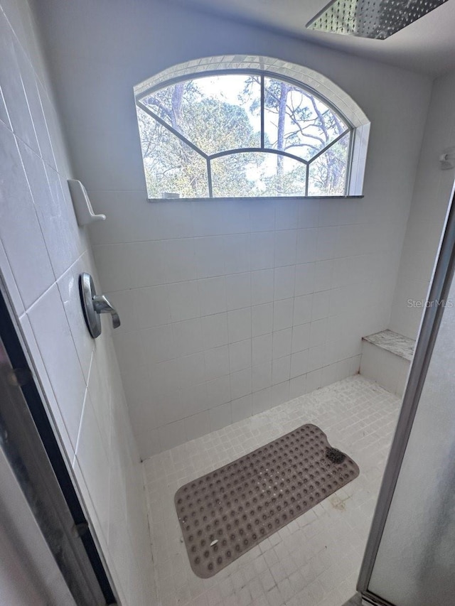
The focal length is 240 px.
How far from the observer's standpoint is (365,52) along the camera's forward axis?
1349 millimetres

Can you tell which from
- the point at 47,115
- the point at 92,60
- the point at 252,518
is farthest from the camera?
the point at 252,518

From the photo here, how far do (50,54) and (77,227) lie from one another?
662mm

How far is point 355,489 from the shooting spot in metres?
1.31

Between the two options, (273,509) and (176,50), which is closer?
(176,50)

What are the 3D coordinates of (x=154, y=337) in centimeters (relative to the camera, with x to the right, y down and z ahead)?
(-40, 19, 134)

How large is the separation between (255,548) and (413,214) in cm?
234

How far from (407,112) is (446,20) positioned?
0.55m

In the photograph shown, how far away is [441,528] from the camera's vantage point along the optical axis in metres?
0.64

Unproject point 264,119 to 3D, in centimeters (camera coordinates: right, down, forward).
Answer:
(21, -103, 137)

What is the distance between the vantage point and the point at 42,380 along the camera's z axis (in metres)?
0.33

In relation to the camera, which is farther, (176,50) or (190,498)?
(190,498)

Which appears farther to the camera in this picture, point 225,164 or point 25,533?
point 225,164

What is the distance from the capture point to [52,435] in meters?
0.33

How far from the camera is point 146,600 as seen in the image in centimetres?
77

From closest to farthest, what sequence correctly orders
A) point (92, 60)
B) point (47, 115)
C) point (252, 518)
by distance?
point (47, 115)
point (92, 60)
point (252, 518)

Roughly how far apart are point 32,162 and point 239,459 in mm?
1664

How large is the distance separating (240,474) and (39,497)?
1346mm

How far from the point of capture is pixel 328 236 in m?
1.61

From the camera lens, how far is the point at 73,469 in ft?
1.23

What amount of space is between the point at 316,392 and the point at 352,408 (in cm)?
28

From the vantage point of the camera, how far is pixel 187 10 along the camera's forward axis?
1.01 m

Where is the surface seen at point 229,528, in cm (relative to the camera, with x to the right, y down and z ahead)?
(1, 107, 115)
